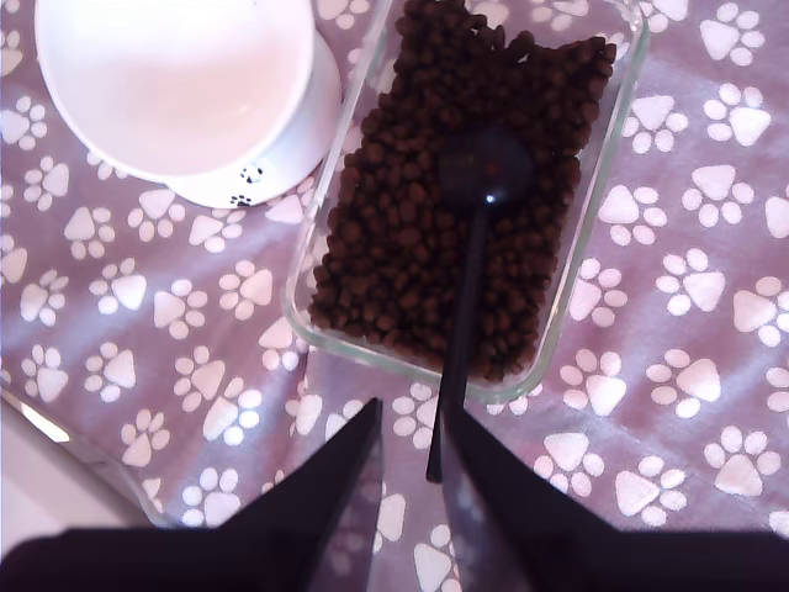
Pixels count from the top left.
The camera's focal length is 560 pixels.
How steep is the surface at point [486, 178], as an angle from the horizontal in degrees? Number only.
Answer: 13
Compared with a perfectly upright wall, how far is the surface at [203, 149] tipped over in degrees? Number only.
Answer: 75
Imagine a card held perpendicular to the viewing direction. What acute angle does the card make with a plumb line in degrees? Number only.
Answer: 78
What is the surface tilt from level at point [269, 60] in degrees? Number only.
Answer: 31
